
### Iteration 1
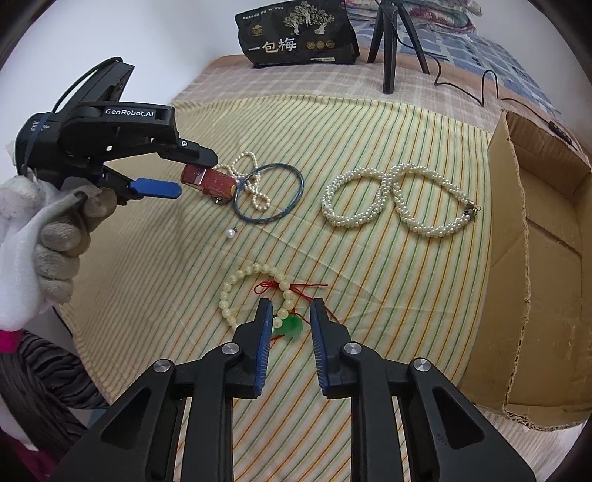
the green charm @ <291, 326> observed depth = 15 cm
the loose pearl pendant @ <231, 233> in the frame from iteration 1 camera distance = 20 cm

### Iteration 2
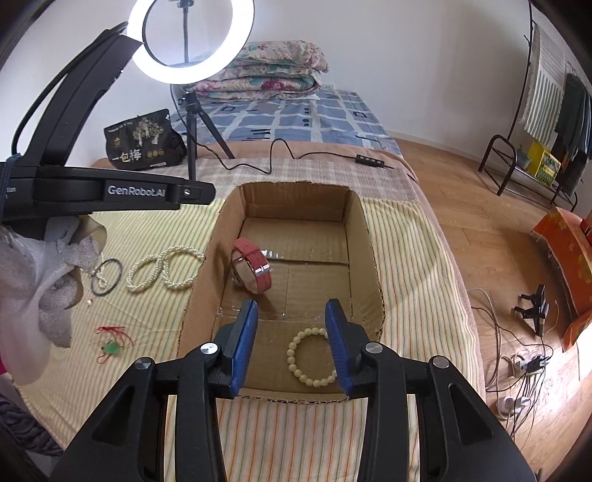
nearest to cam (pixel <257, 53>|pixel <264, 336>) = Pixel <264, 336>
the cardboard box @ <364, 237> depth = 25 cm
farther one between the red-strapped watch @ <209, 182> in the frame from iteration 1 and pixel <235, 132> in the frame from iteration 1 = Pixel <235, 132> in the frame from iteration 1

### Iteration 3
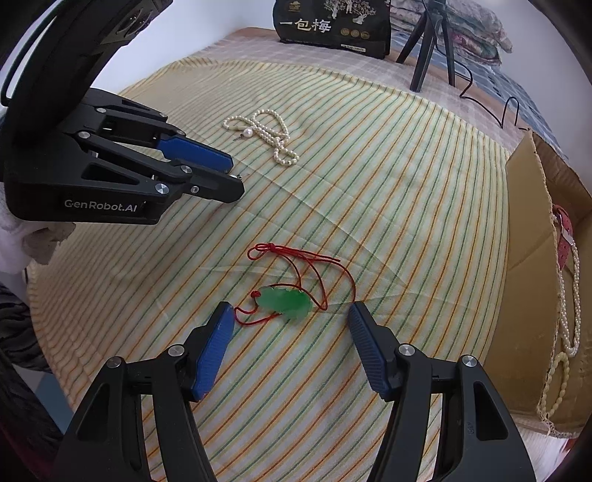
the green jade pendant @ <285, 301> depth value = 12 cm
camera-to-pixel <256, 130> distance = 19 cm
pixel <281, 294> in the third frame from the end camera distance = 17 cm
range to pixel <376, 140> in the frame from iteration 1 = 21 cm
